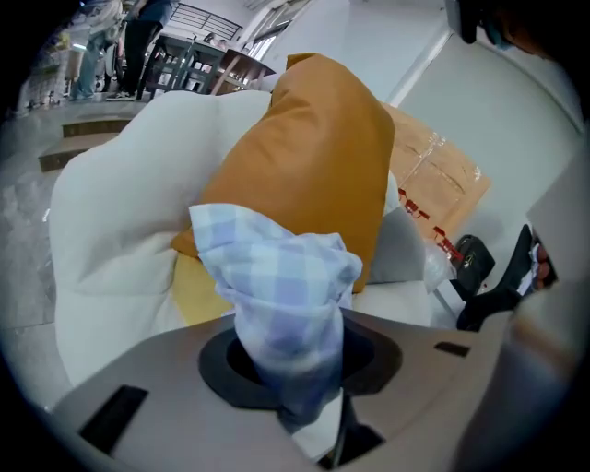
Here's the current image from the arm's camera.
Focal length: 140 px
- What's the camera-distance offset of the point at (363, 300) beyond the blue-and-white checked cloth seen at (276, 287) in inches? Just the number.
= 9.6
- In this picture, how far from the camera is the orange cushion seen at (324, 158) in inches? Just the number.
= 6.2
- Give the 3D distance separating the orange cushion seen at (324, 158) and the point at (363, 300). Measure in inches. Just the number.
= 12.8
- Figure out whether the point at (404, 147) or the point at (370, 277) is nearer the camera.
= point at (370, 277)
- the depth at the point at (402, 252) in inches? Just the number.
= 14.1
